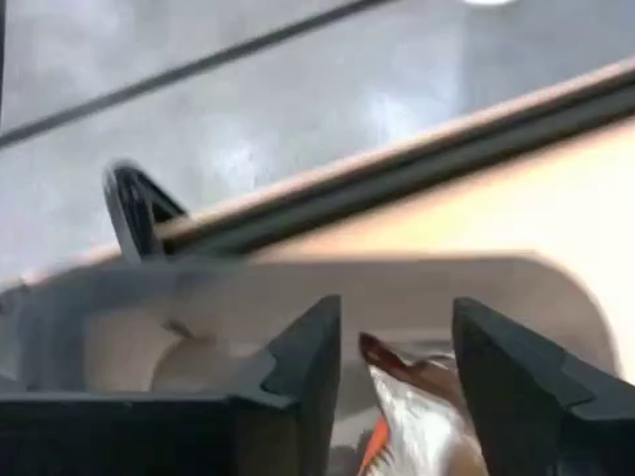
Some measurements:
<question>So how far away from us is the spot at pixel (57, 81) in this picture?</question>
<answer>Approx. 177.2 centimetres</answer>
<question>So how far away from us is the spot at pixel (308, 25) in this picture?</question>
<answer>Approx. 159.5 centimetres</answer>
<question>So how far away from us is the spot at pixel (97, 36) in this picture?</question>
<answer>Approx. 184.3 centimetres</answer>
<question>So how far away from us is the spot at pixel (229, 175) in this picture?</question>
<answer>Approx. 137.4 centimetres</answer>
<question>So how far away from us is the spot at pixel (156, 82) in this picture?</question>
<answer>Approx. 163.8 centimetres</answer>
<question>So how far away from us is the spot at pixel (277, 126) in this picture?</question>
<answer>Approx. 141.5 centimetres</answer>
